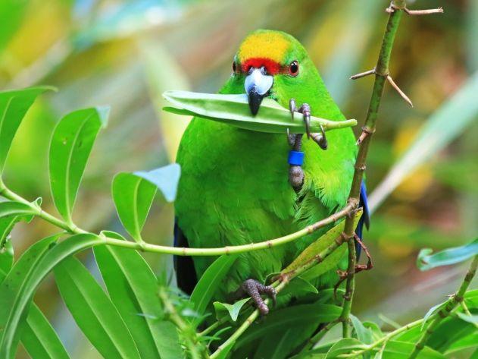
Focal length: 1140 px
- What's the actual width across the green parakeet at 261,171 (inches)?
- 3.3 inches
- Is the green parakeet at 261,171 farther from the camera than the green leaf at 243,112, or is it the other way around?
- the green parakeet
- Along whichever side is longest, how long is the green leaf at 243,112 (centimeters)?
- 6.8 centimeters
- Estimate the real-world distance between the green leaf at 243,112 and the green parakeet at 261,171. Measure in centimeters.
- 9.6 centimeters
